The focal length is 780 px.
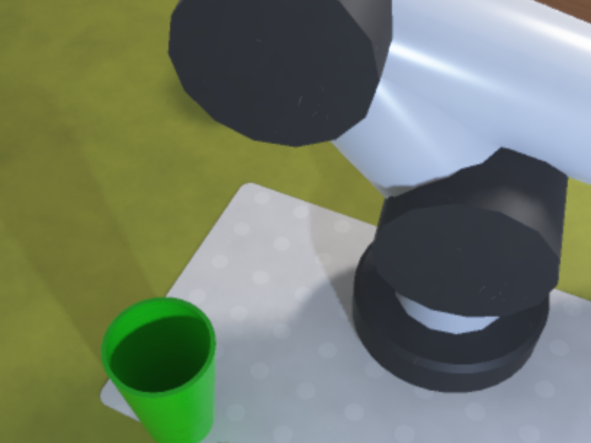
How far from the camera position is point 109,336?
43.8 cm

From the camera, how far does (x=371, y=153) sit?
40.1 cm

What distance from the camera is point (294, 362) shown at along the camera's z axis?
0.53 meters

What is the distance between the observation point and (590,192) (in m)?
0.62

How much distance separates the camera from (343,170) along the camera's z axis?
64.3 centimetres

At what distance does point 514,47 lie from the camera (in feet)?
1.23

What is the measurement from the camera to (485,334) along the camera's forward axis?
50.4cm

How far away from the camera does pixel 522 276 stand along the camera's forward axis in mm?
419
